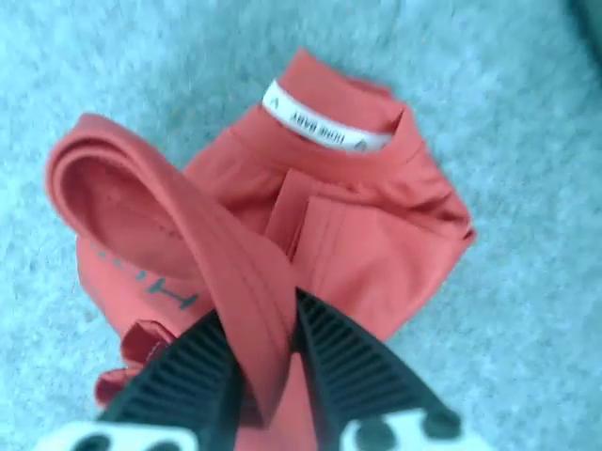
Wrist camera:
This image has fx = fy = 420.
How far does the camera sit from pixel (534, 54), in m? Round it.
Roughly 0.21 m from the viewpoint.
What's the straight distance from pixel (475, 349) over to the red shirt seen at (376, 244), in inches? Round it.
That's roughly 3 in.
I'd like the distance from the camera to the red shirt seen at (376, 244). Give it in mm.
I'd estimate 186 mm.
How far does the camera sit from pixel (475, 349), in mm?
220 mm.
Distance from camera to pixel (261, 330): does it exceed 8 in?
no
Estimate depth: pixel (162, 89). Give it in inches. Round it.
Its depth is about 9 in.
